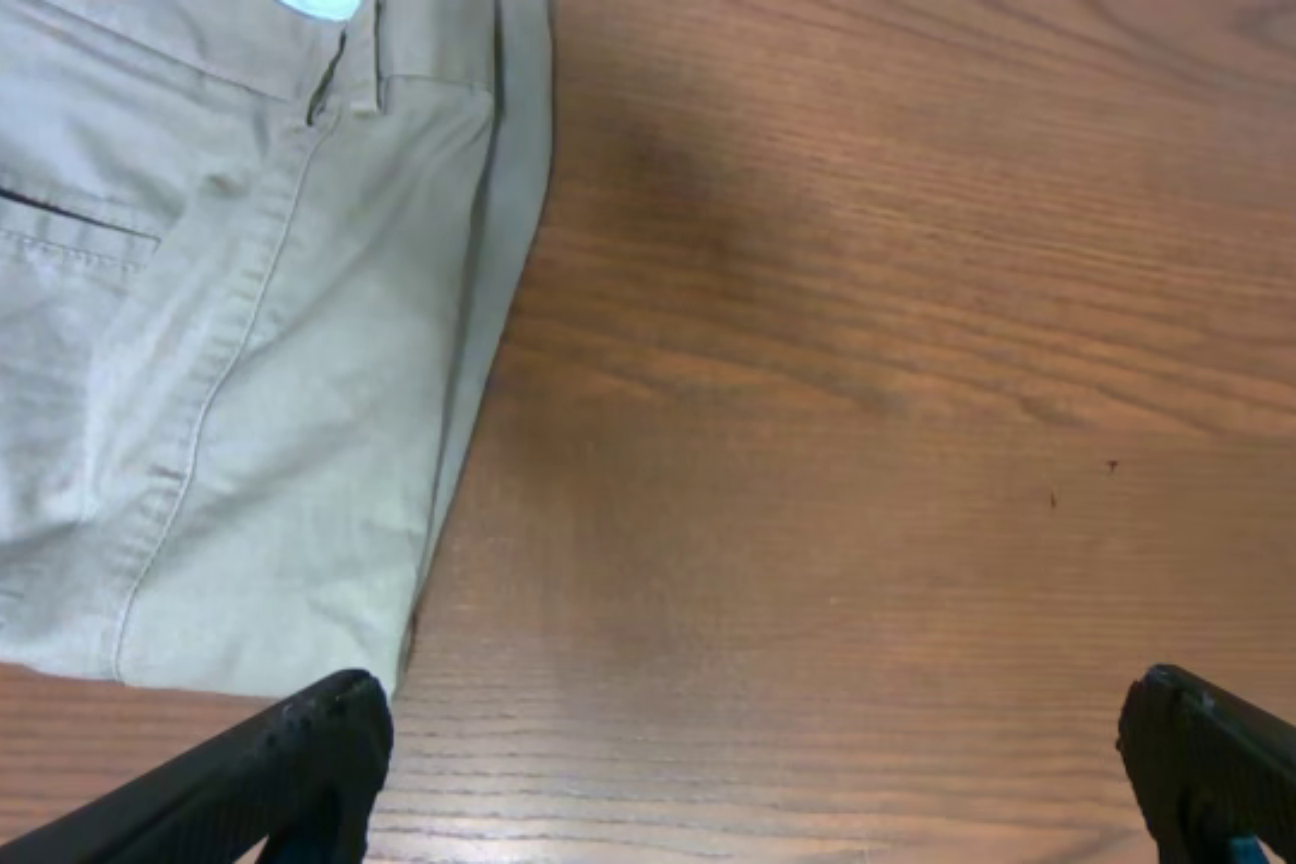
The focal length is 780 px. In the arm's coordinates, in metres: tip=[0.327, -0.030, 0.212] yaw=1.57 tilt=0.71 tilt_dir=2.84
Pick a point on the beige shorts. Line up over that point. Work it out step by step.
Beige shorts: pixel (202, 361)
Going straight down, the gripper lands at: (618, 635)
Error right in the picture ≈ -0.140 m
Error up in the picture ≈ 0.088 m
Picture right, in the arm's axes = (cos(yaw), sin(yaw)) = (cos(1.57), sin(1.57)) = (0.001, 1.000)
Picture up, in the arm's axes = (-sin(yaw), cos(yaw)) = (-1.000, 0.001)
Move = error right * picture right + error up * picture up = -0.140 * (0.001, 1.000) + 0.088 * (-1.000, 0.001) = (-0.088, -0.140) m
Target = tip + move = (0.327, -0.030) + (-0.088, -0.140) = (0.239, -0.170) m
Distance to move = sqrt((-0.088)^2 + (-0.140)^2) = 0.165 m
Lined up before moving (within 0.02 m)? 0.165 >= 0.02, so no
